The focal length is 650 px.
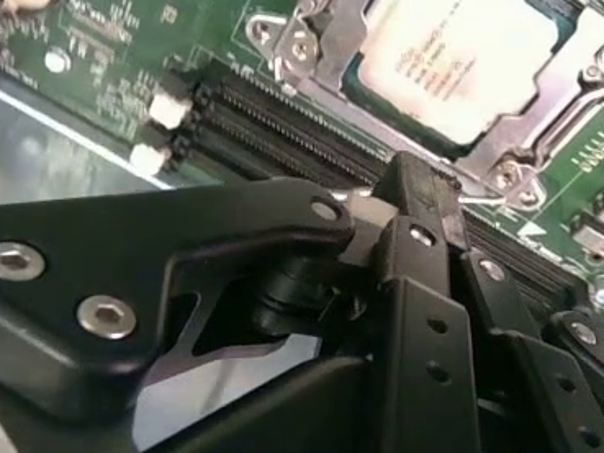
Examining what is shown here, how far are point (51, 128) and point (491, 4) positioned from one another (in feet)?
0.47

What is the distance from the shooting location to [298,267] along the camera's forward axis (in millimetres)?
111

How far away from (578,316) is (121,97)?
0.16 m

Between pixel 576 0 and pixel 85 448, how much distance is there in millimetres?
146

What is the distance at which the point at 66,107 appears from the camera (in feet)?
0.74

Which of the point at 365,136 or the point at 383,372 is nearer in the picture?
the point at 383,372

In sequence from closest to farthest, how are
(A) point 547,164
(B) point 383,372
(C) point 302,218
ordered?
(B) point 383,372, (C) point 302,218, (A) point 547,164

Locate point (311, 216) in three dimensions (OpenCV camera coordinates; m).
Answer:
(0.002, -0.002, 0.114)

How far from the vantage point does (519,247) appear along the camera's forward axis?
207 mm

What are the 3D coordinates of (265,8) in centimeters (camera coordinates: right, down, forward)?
(-1.0, -6.1, 18.3)

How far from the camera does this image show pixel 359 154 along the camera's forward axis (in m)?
0.20

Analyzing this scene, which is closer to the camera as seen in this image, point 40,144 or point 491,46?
point 491,46

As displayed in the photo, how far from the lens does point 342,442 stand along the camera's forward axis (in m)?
0.08

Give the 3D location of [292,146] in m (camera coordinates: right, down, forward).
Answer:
(-0.003, -0.025, 0.206)

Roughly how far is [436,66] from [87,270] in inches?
4.71

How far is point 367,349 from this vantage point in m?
0.09

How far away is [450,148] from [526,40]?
0.129 feet

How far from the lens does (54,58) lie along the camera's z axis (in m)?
0.21

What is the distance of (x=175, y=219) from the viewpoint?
0.314 feet

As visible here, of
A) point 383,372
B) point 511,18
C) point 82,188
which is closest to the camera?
point 383,372

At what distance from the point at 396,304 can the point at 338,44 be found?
10.2 centimetres

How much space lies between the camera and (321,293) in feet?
0.38
